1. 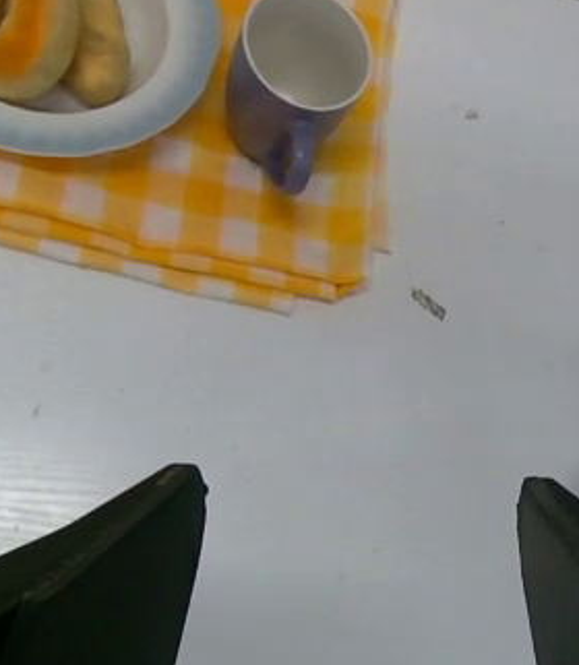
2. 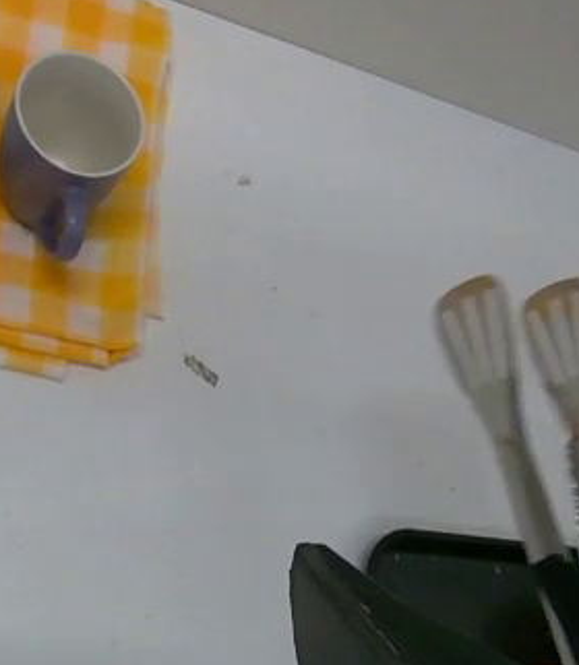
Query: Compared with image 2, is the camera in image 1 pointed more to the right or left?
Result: left
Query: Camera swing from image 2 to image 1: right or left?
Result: left
